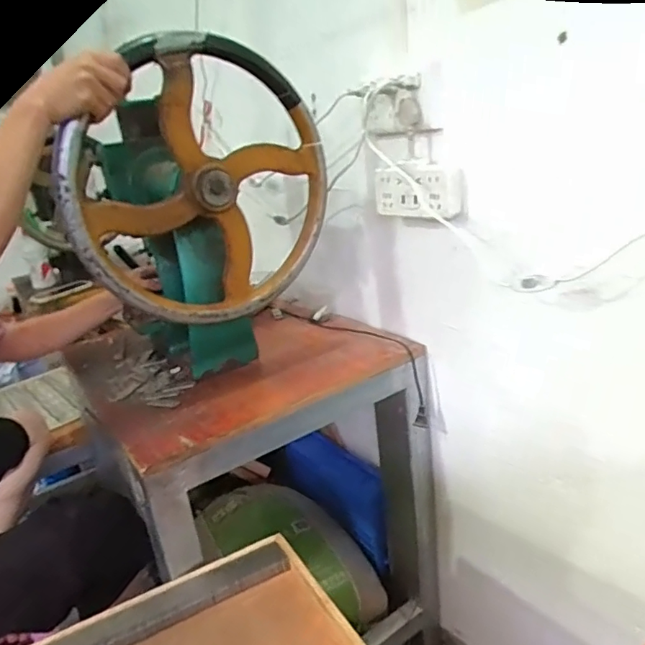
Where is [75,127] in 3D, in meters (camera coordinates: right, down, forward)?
(-0.302, -0.238, 0.645)

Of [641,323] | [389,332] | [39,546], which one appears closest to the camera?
[641,323]

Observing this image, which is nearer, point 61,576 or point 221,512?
point 61,576

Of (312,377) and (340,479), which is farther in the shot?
(340,479)

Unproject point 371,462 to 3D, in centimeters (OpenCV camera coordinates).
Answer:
(10.9, 31.3, 118.1)

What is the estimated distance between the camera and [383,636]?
1056 mm

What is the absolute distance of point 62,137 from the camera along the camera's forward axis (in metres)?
0.65

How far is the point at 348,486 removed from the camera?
1223mm

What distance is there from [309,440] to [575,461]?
26.32 inches

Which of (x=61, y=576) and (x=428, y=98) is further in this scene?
(x=61, y=576)

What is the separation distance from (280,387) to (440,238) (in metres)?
0.35

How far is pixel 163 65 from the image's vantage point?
0.70 metres

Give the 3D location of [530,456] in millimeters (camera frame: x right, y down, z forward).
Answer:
(323, 208, 823)

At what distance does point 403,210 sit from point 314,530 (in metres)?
0.77

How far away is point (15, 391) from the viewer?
5.143ft

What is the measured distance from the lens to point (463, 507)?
974 mm

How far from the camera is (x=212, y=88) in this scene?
1344mm

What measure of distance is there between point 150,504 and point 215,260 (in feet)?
1.20

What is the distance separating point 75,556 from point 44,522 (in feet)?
0.25

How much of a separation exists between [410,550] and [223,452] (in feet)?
1.80

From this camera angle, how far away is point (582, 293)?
65.6 centimetres

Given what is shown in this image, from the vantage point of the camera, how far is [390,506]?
1101 mm

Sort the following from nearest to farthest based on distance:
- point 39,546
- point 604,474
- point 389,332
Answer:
point 604,474
point 39,546
point 389,332
